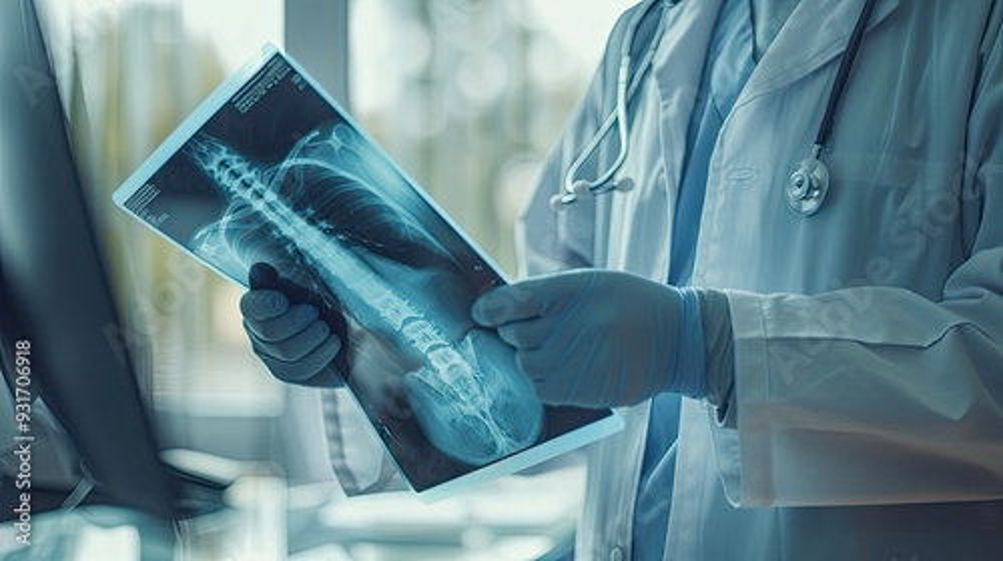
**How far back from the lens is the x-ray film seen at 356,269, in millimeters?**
1014 millimeters.

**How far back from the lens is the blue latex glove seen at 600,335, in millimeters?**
962 millimeters.

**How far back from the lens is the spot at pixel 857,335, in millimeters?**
936 millimeters.

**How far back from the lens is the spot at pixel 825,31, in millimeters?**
1023 millimeters.

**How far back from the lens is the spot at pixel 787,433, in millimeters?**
938 millimeters.

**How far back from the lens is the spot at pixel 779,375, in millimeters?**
932 millimeters.

